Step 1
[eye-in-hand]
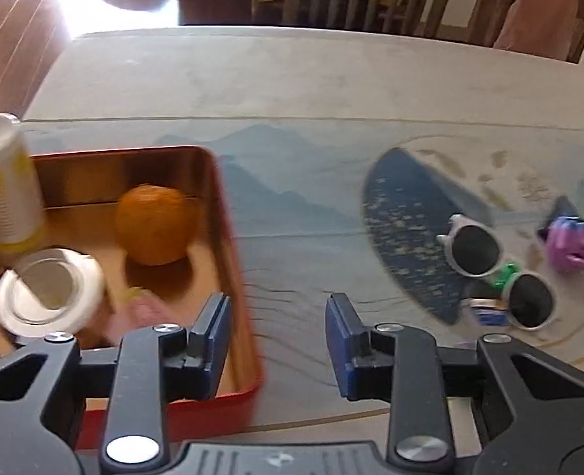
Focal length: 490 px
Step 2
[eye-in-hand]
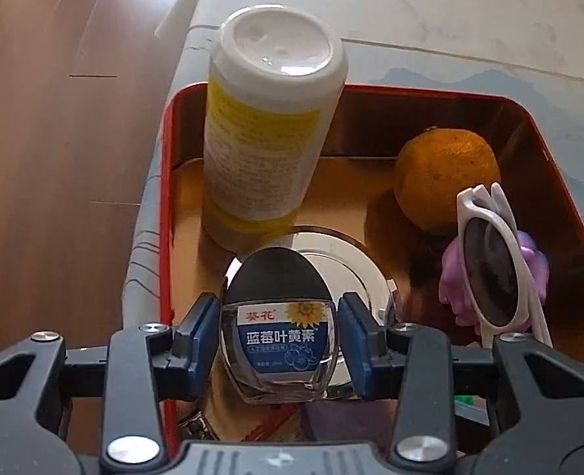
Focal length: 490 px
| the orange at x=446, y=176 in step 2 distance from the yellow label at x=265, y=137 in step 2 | 9.6 centimeters. |
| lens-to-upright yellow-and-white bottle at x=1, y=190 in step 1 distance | 25.2 centimeters. |
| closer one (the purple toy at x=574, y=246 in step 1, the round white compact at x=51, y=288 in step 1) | The round white compact. |
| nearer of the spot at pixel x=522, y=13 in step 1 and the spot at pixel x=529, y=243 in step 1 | The spot at pixel x=529, y=243 in step 1. |
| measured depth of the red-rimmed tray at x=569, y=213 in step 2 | 20.8 centimeters. |
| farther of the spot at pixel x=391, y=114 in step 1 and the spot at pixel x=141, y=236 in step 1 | The spot at pixel x=391, y=114 in step 1. |
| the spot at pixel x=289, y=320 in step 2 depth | 15.4 centimeters. |
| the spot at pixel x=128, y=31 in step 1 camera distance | 54.0 centimeters. |
